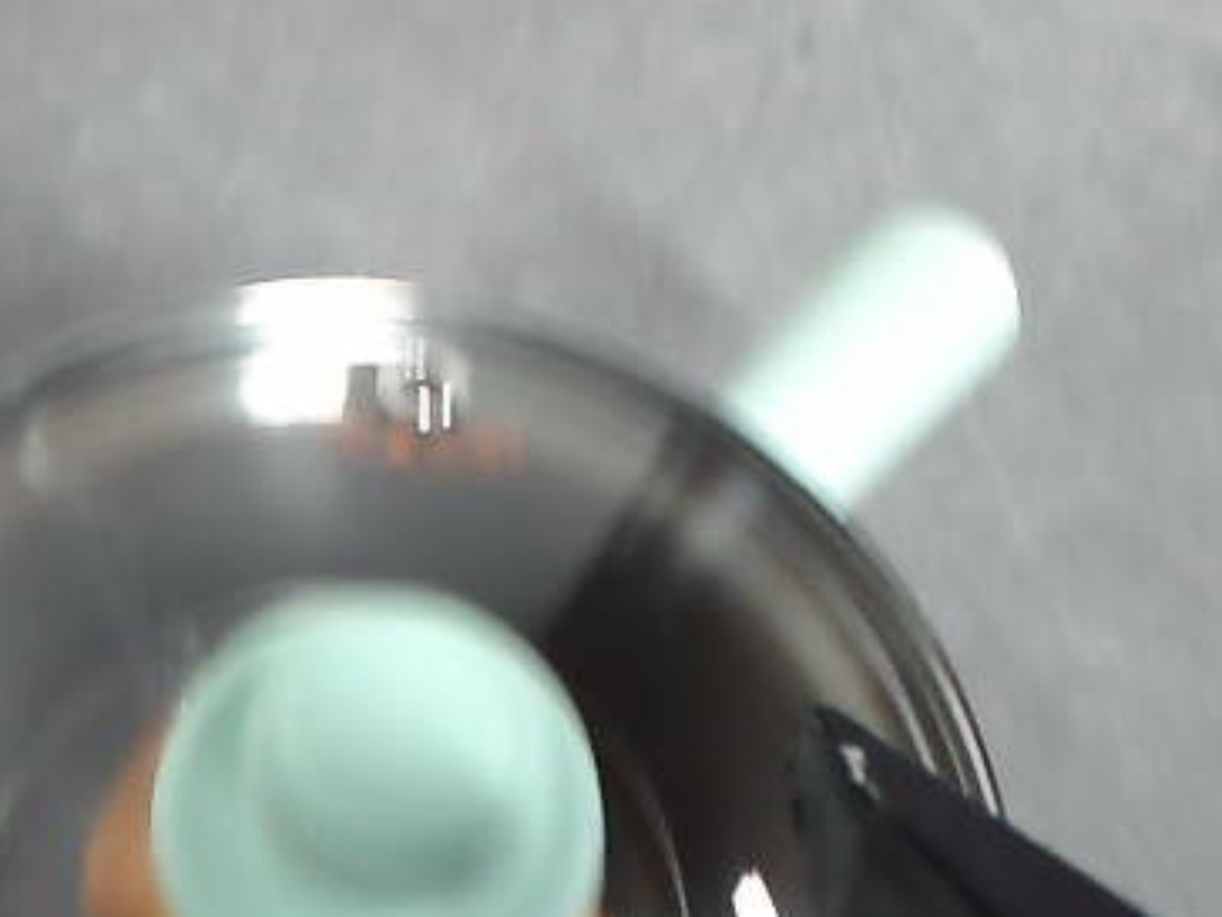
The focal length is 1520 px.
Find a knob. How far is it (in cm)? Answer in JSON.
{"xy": [377, 814], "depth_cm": 14.4}
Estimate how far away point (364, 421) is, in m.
0.218
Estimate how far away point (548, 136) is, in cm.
42.7
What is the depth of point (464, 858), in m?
0.145
